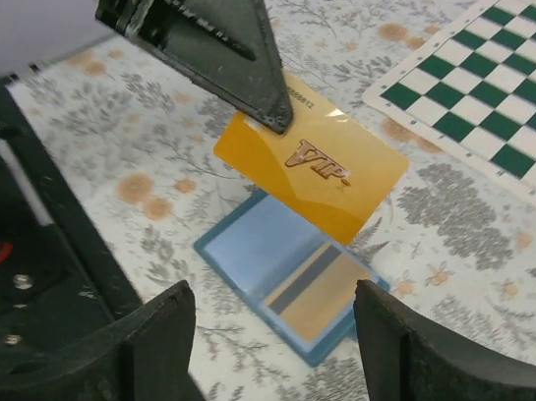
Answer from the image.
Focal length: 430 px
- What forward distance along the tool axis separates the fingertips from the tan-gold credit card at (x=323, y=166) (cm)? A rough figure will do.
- Still 8 cm.
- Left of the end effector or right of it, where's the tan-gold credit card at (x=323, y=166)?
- Hmm, right.
